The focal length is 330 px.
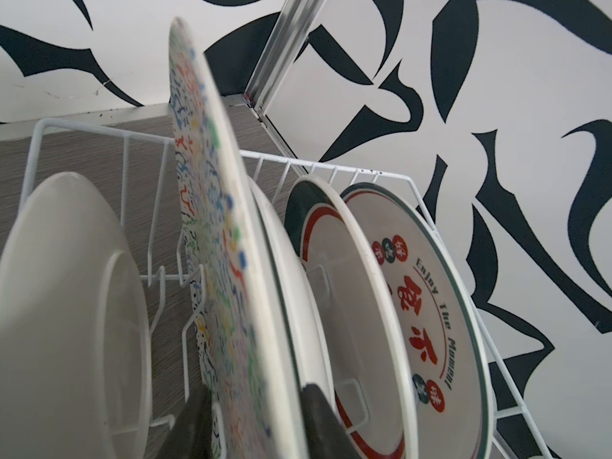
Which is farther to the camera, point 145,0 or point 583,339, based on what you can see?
point 583,339

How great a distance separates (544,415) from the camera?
0.435 metres

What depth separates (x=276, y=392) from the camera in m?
0.070

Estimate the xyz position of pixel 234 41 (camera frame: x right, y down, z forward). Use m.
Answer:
(-0.097, -0.234, 0.419)

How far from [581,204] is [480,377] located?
25.1cm

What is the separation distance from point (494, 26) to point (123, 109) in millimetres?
404

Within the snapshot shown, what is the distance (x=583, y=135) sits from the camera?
32.9cm

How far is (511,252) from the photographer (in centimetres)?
39.6

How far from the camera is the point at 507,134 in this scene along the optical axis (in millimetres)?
361

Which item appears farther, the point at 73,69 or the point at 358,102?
the point at 358,102

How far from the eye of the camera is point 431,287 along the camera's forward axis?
218 millimetres

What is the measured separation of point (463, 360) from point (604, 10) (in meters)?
0.292

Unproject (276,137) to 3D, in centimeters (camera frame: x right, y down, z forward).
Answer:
(-5.3, -14.2, 53.6)

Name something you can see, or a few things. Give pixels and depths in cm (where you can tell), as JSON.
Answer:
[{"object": "multicolour squiggle plate", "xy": [215, 217]}, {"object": "white-backed plate", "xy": [62, 320]}, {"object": "red-and-green banded plate", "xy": [323, 244]}, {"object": "red-character plate", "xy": [421, 310], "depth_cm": 23.5}]

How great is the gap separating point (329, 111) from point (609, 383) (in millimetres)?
409

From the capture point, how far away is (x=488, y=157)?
37.8 cm

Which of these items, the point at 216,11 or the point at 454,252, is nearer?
the point at 216,11

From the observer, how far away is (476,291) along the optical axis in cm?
43.6
